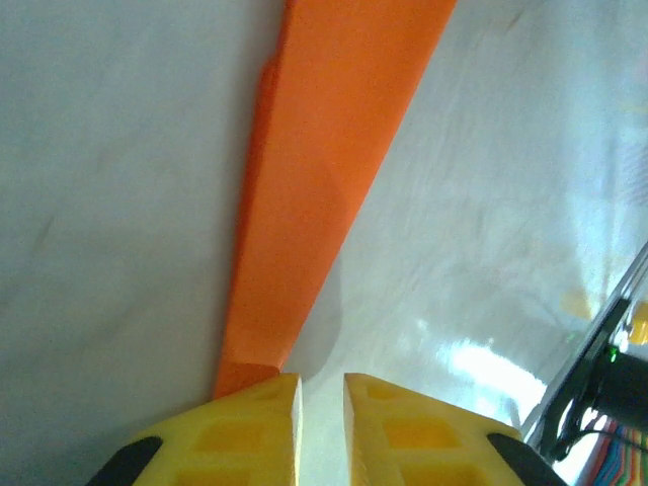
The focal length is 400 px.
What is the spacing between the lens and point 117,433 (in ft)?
0.22

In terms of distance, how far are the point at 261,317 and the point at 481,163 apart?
0.09 meters

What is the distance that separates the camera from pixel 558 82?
0.515 feet

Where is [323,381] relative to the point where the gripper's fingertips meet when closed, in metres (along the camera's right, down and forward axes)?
(0.001, 0.000, 0.010)

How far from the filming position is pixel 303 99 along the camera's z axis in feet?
0.24

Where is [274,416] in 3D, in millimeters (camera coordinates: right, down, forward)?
(-8, 30, 70)

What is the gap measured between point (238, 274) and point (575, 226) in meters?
0.23

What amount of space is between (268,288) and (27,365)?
40 mm

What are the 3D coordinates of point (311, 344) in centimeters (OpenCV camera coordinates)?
(-0.2, 2.4, 9.6)

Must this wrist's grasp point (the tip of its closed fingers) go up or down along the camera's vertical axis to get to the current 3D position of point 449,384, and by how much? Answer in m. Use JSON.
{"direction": "down", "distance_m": 0.021}

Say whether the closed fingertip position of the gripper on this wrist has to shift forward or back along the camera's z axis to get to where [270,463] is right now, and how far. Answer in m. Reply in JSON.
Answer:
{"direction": "back", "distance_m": 0.036}

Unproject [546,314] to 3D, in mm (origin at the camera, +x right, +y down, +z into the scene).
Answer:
(135, 42, 234)

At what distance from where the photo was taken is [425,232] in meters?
0.12

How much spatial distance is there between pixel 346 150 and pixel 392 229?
3.1cm

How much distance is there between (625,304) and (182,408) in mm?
490

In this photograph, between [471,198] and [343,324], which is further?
[471,198]

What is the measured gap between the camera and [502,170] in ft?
0.47

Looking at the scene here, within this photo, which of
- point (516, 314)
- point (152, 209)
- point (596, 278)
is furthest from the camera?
point (596, 278)

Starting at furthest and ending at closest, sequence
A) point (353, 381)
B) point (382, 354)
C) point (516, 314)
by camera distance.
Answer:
point (516, 314) > point (382, 354) > point (353, 381)

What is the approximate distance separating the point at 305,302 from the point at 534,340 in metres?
0.20

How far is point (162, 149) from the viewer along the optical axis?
6.0cm

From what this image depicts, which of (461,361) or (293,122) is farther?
(461,361)

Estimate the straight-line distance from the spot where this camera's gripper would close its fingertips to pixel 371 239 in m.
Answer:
0.04

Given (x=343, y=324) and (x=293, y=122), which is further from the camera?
(x=343, y=324)

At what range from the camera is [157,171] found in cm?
6.0

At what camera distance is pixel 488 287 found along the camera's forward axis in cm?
16.1

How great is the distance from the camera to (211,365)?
0.252 ft
